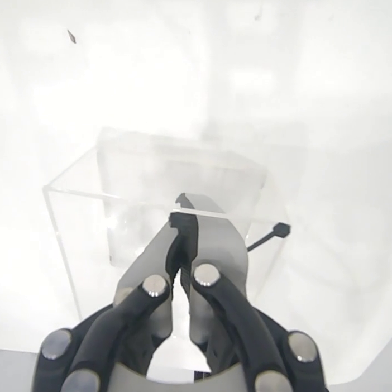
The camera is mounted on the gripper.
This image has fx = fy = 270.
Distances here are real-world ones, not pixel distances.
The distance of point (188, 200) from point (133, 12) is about 8 cm.
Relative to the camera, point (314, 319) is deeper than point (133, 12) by 9 cm.
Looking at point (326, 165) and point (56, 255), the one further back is point (56, 255).
